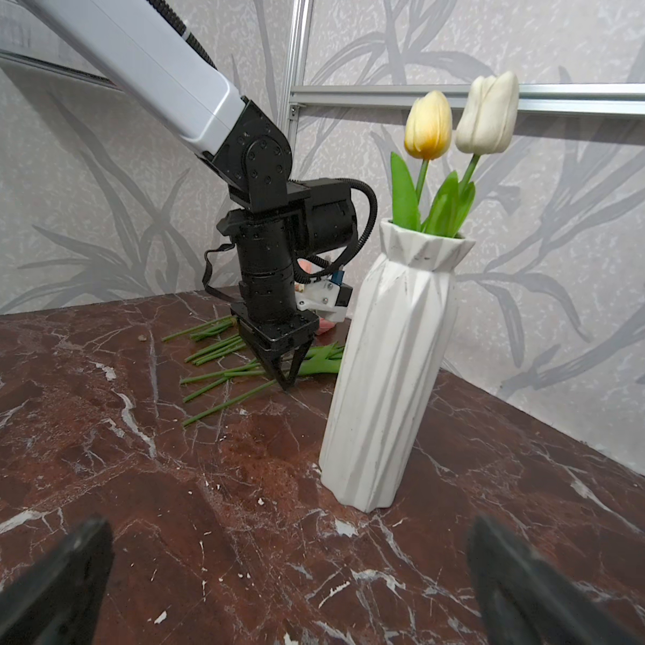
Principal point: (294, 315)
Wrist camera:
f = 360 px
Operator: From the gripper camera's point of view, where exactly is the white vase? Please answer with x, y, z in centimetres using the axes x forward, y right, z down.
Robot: (27.7, 9.1, -0.6)
